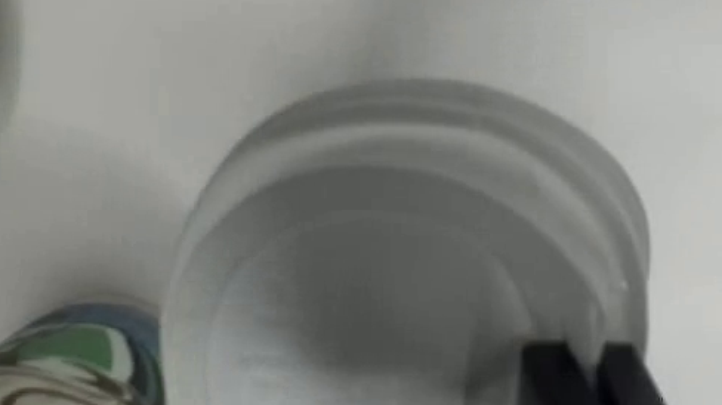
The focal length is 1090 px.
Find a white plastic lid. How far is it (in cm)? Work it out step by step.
Pixel: (364, 277)
Endpoints: (162, 353), (641, 204)
Size in pixels = sqrt((641 - 162)^2 + (353 - 204)^2) = 502 px
Physical size: about 8.0 cm
Depth = focal length * physical size / size in pixels = 1090 * 8.0 / 502 = 17.4 cm
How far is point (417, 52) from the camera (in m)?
0.276
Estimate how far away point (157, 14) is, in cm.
27.8
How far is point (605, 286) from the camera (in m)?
0.162
